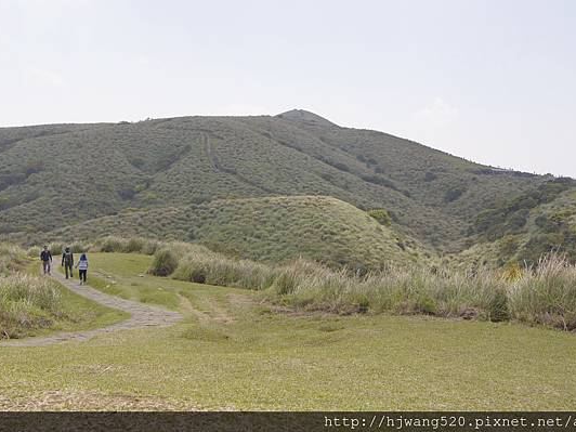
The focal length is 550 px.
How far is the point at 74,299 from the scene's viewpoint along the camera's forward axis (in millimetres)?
17479

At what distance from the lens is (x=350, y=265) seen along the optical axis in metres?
34.7

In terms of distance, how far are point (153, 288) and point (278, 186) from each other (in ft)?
143

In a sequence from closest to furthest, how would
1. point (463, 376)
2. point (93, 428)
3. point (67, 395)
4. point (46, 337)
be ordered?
point (93, 428) → point (67, 395) → point (463, 376) → point (46, 337)

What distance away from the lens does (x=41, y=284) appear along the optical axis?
50.0 feet

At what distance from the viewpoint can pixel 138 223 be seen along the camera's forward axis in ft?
154

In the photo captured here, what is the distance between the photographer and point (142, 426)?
4.13m

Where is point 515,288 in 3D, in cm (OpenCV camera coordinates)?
(469, 149, 1118)

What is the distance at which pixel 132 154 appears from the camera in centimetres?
7127

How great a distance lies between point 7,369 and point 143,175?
6027 centimetres

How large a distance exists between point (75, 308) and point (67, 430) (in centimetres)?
1268

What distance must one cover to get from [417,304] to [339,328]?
2276 mm

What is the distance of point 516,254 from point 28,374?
36.2 metres

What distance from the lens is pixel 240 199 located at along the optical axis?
5136 cm

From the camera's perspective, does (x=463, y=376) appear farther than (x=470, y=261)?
No

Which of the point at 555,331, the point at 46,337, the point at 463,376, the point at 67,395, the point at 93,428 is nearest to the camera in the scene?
the point at 93,428

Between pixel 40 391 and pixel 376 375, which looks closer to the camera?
pixel 40 391

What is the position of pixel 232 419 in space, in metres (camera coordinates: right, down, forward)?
(-0.43, 1.59, 4.29)

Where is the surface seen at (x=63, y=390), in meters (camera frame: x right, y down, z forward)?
(-2.06, 1.60, 5.08)

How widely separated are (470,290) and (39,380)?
929cm

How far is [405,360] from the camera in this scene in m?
7.23

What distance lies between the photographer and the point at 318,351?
8359 mm

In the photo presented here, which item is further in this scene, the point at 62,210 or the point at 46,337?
the point at 62,210
